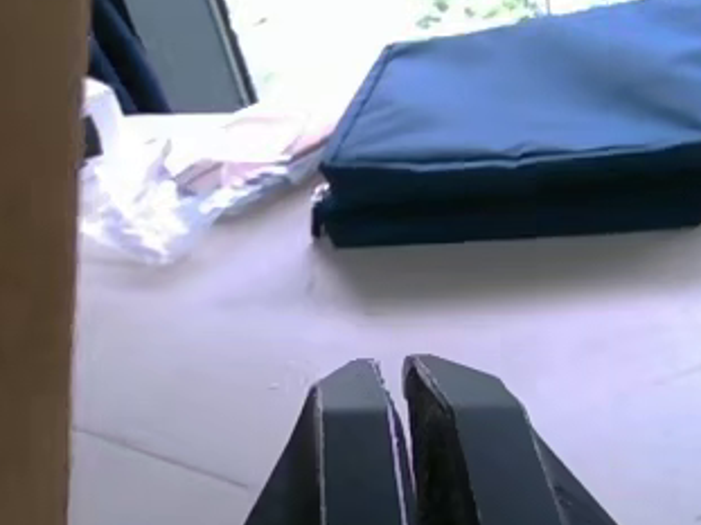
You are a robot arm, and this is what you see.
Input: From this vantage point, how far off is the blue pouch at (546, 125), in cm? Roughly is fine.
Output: In camera coordinates, the blue pouch at (546, 125) has a depth of 46 cm.
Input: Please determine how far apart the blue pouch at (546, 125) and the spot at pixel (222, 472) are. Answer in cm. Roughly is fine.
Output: distance from the blue pouch at (546, 125) to the spot at pixel (222, 472) is roughly 24 cm
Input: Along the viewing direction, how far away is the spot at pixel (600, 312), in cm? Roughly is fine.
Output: In camera coordinates, the spot at pixel (600, 312) has a depth of 40 cm.
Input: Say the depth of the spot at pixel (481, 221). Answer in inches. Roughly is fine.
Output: The range from the camera to the spot at pixel (481, 221) is 19 in.
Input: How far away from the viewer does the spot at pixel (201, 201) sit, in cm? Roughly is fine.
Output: The distance from the camera to the spot at pixel (201, 201) is 63 cm.
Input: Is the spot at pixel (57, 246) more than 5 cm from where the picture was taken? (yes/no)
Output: yes
